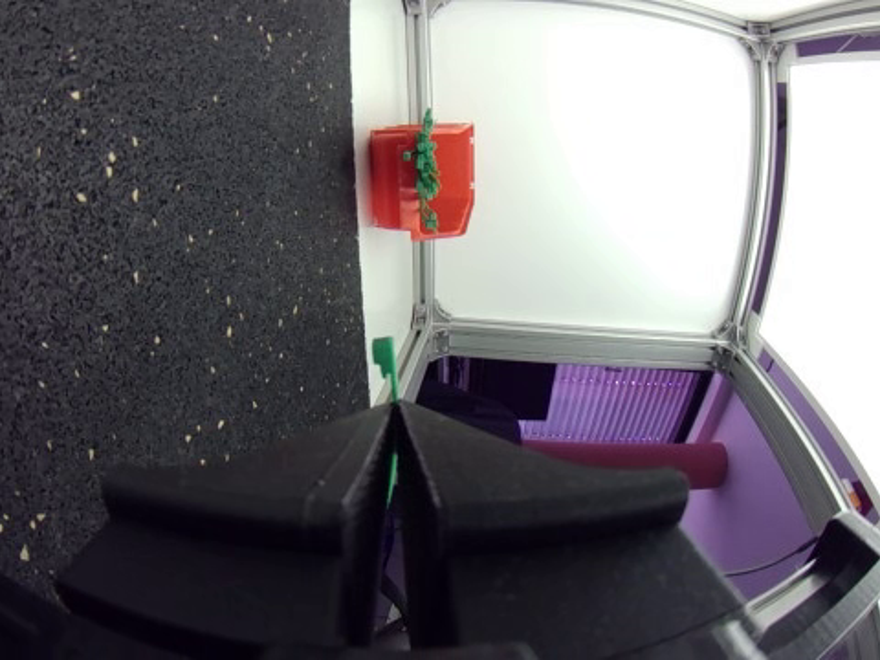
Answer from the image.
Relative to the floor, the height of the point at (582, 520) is 16.9 cm.
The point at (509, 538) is 16.2 cm above the floor.
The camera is 15.7 cm above the floor.
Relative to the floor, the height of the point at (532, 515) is 16.4 cm.
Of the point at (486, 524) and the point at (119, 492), the point at (486, 524) is higher.
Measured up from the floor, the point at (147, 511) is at 12.4 cm.
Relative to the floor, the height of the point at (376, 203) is 0.0 cm.
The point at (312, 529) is 14.2 cm above the floor.
